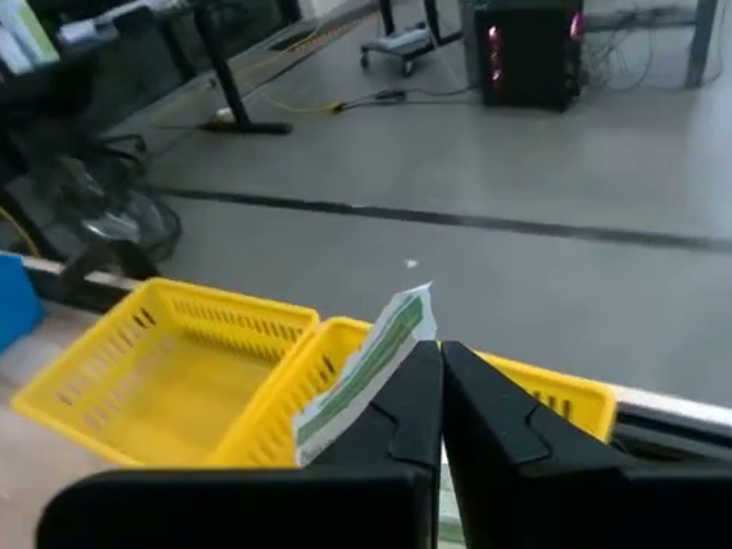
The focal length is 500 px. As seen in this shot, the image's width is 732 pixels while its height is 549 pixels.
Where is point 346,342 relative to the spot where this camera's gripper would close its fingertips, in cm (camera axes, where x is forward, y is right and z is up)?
(17.2, -2.8, -2.0)

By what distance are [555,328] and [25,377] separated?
1.29 m

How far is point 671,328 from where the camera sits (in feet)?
4.25

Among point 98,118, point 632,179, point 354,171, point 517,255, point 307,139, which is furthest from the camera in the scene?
point 98,118

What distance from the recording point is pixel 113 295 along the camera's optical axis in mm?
443

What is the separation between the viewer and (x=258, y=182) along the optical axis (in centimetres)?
253.4

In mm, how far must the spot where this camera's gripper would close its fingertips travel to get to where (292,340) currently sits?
209

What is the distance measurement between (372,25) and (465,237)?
3.06 metres

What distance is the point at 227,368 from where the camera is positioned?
0.35 metres

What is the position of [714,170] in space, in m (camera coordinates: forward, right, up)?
(1.781, 1.326, 0.398)

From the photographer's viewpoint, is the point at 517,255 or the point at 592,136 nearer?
the point at 517,255

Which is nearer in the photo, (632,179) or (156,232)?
(632,179)

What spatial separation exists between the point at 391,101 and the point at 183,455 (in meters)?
2.94

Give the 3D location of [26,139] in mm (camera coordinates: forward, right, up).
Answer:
(2300, -1520, 606)

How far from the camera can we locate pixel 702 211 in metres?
1.63

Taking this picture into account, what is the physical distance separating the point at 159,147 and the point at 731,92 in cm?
320.1

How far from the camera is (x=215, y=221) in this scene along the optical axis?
2.31m

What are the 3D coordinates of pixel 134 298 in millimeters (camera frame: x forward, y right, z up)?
(347, -157, -16)

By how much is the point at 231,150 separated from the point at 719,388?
2.63 metres

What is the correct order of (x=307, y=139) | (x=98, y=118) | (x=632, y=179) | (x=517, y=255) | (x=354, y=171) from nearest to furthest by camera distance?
(x=517, y=255), (x=632, y=179), (x=354, y=171), (x=307, y=139), (x=98, y=118)

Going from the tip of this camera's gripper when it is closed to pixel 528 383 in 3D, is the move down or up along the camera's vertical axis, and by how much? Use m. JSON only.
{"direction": "down", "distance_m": 0.032}

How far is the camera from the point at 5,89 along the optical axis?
1873 mm

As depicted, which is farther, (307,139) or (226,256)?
(307,139)

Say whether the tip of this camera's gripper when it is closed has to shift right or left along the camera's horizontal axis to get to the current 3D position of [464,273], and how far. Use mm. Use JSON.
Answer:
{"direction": "right", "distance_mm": 319}

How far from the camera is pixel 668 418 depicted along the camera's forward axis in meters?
0.23

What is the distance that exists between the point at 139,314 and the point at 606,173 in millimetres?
1985

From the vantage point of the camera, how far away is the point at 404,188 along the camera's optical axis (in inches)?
85.57
